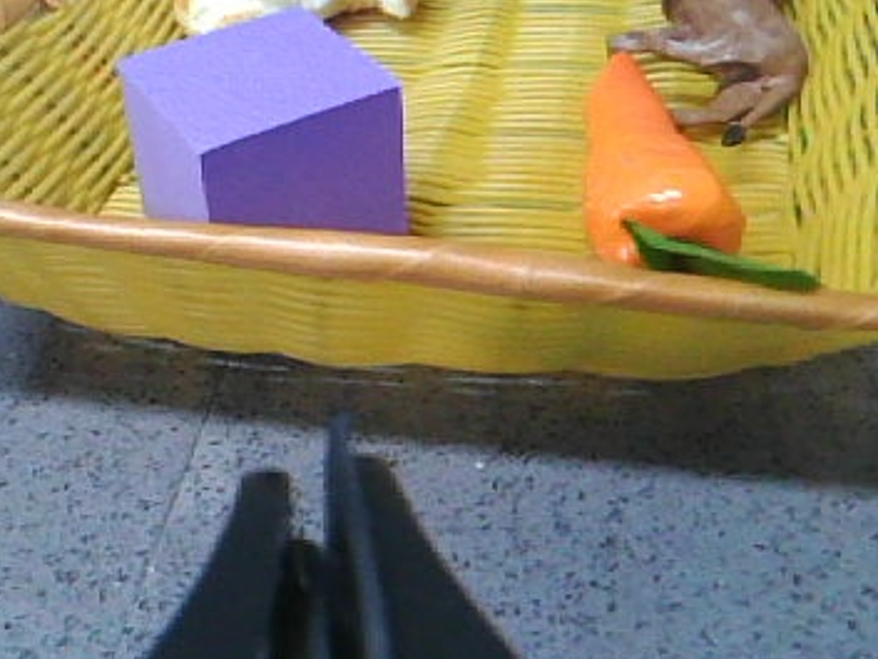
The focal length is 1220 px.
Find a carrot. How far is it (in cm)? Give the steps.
Location: (647, 177)
Opposite edges: (584, 218), (689, 142)
Apparent size = √((689 − 584)² + (218 − 142)²) = 130 px
True size ≈ 3.6 cm
Distance = focal length × true size ÷ apparent size = 1220 × 3.6 ÷ 130 = 33.8 cm
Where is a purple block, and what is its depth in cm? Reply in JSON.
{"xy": [267, 123], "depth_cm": 31.3}
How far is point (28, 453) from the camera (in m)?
0.331
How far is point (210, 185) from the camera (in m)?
0.309
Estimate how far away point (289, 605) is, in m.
0.088
